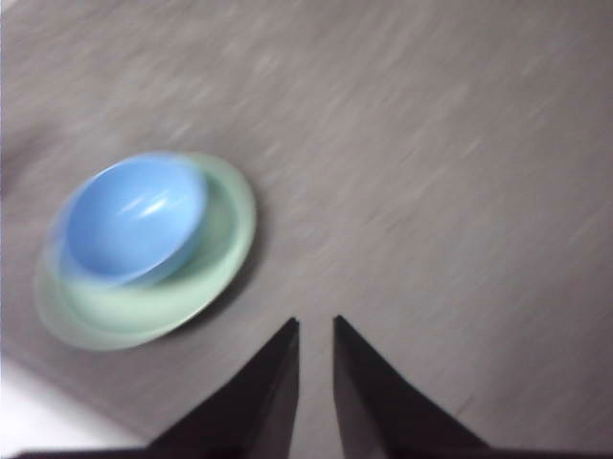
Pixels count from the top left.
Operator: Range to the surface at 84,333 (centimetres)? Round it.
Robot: 40
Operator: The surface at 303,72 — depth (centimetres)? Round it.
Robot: 55
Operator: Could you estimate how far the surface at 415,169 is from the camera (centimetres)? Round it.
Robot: 45
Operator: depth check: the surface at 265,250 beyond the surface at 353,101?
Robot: No.
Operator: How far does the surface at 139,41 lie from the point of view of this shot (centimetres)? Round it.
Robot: 63
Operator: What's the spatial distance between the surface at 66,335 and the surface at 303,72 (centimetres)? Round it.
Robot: 40
